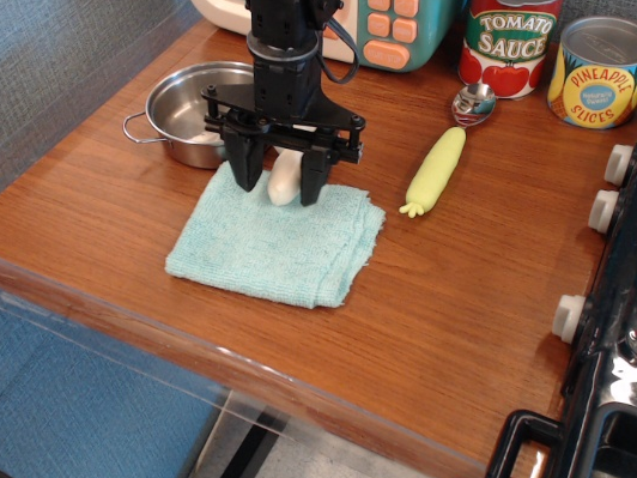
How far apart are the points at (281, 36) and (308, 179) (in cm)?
9.5
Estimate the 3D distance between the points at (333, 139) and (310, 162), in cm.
2.0
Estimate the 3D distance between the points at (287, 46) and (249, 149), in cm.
8.7
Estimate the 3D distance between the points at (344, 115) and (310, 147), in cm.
2.8
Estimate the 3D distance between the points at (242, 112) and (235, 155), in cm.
2.7
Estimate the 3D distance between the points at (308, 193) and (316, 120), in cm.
5.2
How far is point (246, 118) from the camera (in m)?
0.45
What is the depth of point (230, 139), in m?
0.45
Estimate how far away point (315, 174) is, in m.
0.45
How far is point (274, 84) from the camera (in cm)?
41.7
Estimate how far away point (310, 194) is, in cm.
46.2
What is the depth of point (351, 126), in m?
0.43
